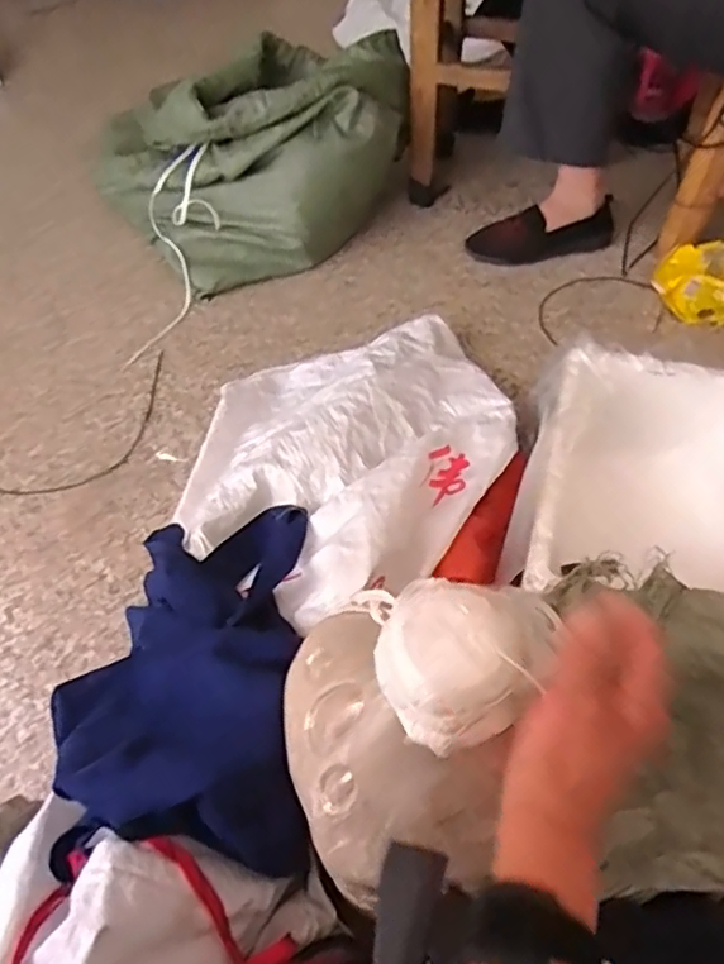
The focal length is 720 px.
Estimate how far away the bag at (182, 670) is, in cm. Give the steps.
Endpoints: (272, 507), (272, 877)
True span ≈ 34.2 cm
Span in pixels = 877 - 507 = 370 px
Depth = focal length × true span / span in pixels = 720 × 34.2 / 370 = 66.6 cm
